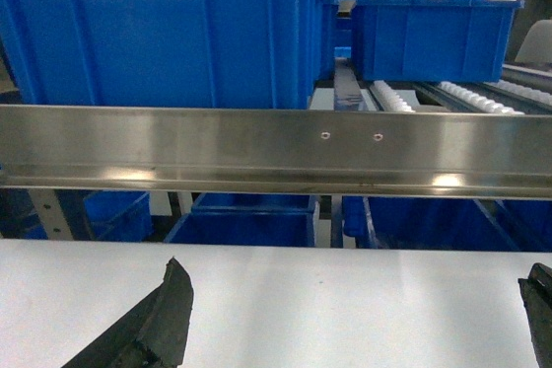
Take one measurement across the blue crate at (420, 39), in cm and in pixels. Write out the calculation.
Actual span ≈ 33.6 cm
Edges: (352, 39), (506, 41)
Span in pixels = √((506 - 352)² + (41 - 39)²) = 154 px
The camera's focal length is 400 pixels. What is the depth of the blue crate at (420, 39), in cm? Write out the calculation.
Distance from the camera = focal length · actual span / span in pixels = 400 · 33.6 / 154 = 87.3 cm
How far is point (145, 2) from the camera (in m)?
0.388
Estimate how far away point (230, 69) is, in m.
0.413
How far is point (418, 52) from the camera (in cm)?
86.7
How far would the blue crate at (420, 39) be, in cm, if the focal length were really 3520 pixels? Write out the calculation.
Distance from the camera = focal length · actual span / span in pixels = 3520 · 33.6 / 154 = 768.0 cm
